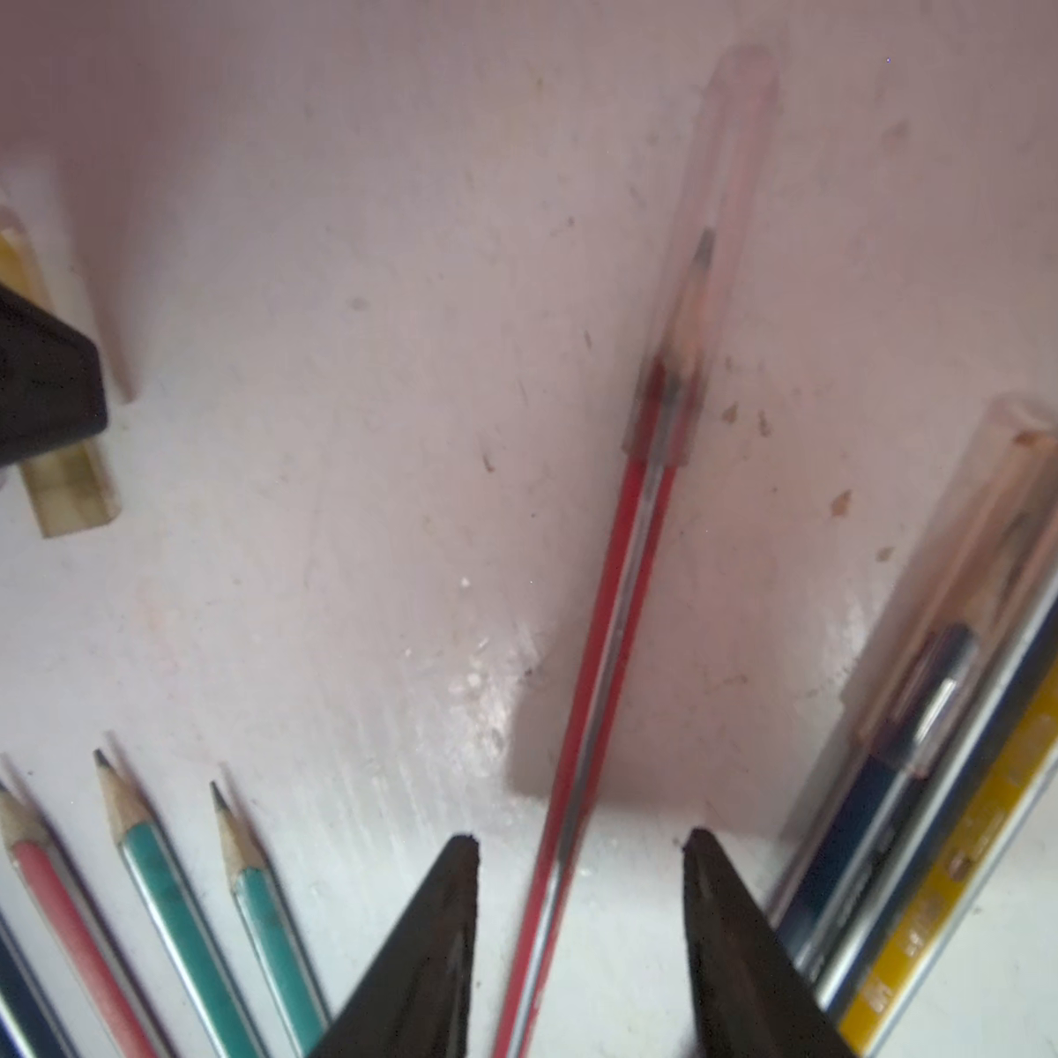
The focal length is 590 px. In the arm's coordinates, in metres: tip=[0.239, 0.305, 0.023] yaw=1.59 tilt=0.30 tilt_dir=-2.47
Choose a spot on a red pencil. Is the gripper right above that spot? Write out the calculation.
Red pencil: at (597, 659)
Spot straight below the gripper: (603, 808)
Error right in the image ≈ 0.000 m
Error up in the image ≈ 0.028 m
Image right, in the arm's axes = (cos(yaw), sin(yaw)) = (cos(1.59), sin(1.59)) = (-0.019, 1.000)
Image up, in the arm's axes = (-sin(yaw), cos(yaw)) = (-1.000, -0.019)
Move = error right · image right + error up · image up = 0.000 · (-0.019, 1.000) + 0.028 · (-1.000, -0.019) = (-0.028, -0.001) m
Goal = tip + move = (0.239, 0.305) + (-0.028, -0.001) = (0.211, 0.304) m
Distance to move = √((-0.028)² + (-0.001)²) = 0.028 m
Lined up (within 0.02 m)? 0.028 ≥ 0.02, so no
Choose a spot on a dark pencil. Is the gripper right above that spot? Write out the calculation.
Dark pencil: at (857, 825)
Spot straight below the gripper: (603, 808)
Error right in the image ≈ 0.042 m
Error up in the image ≈ 0.006 m (measured in the arm's xy plane; from this camera angle, the point appears below the landing spot)
Image right, in the arm's axes = (cos(yaw), sin(yaw)) = (cos(1.59), sin(1.59)) = (-0.019, 1.000)
Image up, in the arm's axes = (-sin(yaw), cos(yaw)) = (-1.000, -0.019)
Move = error right · image right + error up · image up = 0.042 · (-0.019, 1.000) + 0.006 · (-1.000, -0.019) = (-0.007, 0.042) m
Goal = tip + move = (0.239, 0.305) + (-0.007, 0.042) = (0.232, 0.347) m
Distance to move = √((-0.007)² + 0.042²) = 0.043 m
Lined up (within 0.02 m)? 0.043 ≥ 0.02, so no
